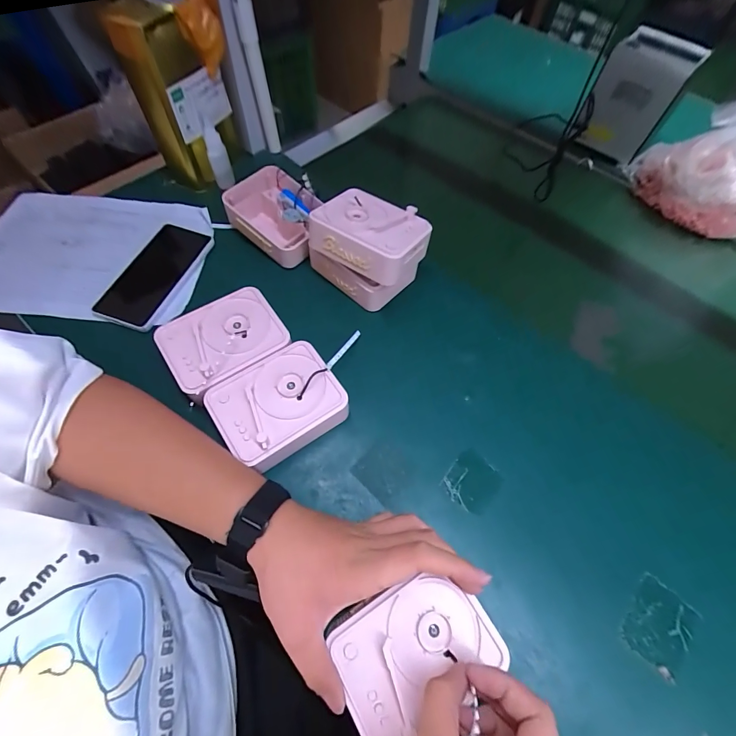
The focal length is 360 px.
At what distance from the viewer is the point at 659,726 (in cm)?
29.8

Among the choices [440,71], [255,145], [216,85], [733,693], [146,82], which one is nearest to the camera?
[733,693]

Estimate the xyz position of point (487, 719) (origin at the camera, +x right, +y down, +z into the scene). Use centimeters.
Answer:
(8.7, 25.6, 26.2)

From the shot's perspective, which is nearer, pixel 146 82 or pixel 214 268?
pixel 146 82

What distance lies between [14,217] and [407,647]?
704mm

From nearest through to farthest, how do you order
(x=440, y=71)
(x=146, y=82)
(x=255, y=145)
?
(x=146, y=82) → (x=255, y=145) → (x=440, y=71)

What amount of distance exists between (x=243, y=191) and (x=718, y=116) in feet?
2.52

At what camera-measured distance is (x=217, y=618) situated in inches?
15.27

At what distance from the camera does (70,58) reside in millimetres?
1113

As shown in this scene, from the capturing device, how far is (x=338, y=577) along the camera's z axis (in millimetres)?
271

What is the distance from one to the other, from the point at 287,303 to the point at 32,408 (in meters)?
0.29

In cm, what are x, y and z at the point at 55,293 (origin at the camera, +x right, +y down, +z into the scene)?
(-38.9, -9.2, 45.8)

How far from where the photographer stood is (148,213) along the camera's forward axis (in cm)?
53.2

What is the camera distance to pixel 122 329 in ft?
1.46

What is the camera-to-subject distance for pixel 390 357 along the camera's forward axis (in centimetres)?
44.7

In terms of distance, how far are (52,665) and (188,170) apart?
549mm

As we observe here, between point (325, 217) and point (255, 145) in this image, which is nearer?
point (325, 217)

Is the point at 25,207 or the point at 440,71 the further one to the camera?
the point at 440,71

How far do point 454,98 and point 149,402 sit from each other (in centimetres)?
93.3

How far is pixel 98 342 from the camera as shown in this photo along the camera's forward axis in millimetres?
459

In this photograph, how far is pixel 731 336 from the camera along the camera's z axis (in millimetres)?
503

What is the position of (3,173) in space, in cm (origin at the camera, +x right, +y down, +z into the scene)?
(-102.9, -54.9, 104.4)

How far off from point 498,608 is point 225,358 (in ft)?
1.20
